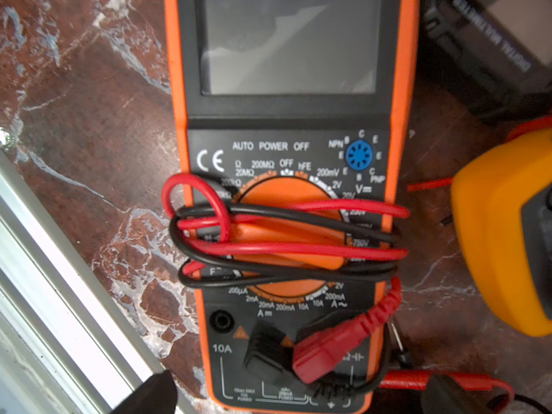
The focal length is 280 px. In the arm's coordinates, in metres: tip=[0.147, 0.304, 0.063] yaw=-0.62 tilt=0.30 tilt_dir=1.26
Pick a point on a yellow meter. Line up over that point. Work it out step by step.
Yellow meter: pixel (513, 242)
Going straight down, the gripper lands at: (300, 372)
Offset right in the picture ≈ 0.067 m
Offset up in the picture ≈ 0.045 m
Picture right, in the arm's axes = (cos(yaw), sin(yaw)) = (cos(-0.62), sin(-0.62)) = (0.814, -0.581)
Picture up, in the arm's axes = (-sin(yaw), cos(yaw)) = (0.581, 0.814)
Move = offset right × picture right + offset up × picture up = 0.067 × (0.814, -0.581) + 0.045 × (0.581, 0.814) = (0.081, -0.002) m
Target = tip + move = (0.147, 0.304) + (0.081, -0.002) = (0.228, 0.302) m
Distance to move = √(0.081² + (-0.002)²) = 0.081 m
Already lined up (within 0.02 m)? 0.081 ≥ 0.02, so no
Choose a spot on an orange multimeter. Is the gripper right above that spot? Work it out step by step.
Orange multimeter: pixel (287, 103)
Going straight down, the gripper lands at: (300, 372)
Offset right in the picture ≈ -0.006 m
Offset up in the picture ≈ 0.087 m
Picture right, in the arm's axes = (cos(yaw), sin(yaw)) = (cos(-0.62), sin(-0.62)) = (0.814, -0.581)
Picture up, in the arm's axes = (-sin(yaw), cos(yaw)) = (0.581, 0.814)
Move = offset right × picture right + offset up × picture up = -0.006 × (0.814, -0.581) + 0.087 × (0.581, 0.814) = (0.046, 0.074) m
Target = tip + move = (0.147, 0.304) + (0.046, 0.074) = (0.193, 0.378) m
Distance to move = √(0.046² + 0.074²) = 0.087 m
Lined up (within 0.02 m)? 0.087 ≥ 0.02, so no
